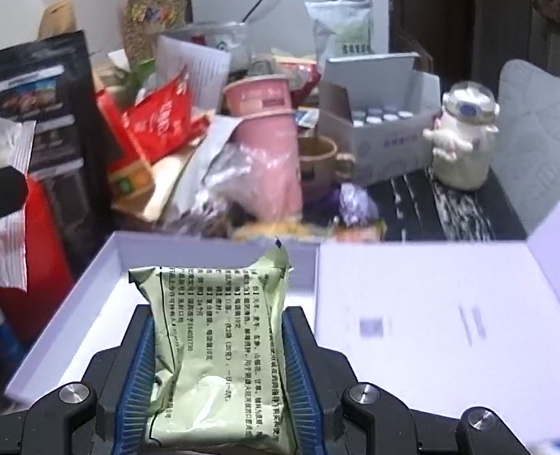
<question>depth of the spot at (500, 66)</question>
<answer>2843 millimetres</answer>
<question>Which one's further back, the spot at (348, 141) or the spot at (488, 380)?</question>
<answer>the spot at (348, 141)</answer>
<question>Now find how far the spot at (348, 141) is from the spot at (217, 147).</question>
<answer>209 millimetres</answer>
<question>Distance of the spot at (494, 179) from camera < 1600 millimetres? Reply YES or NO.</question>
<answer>YES</answer>
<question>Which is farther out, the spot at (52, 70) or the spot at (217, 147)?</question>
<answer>the spot at (217, 147)</answer>
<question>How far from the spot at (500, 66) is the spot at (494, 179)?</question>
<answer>2945 millimetres</answer>
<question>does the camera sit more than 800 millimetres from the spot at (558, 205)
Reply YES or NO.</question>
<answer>NO</answer>
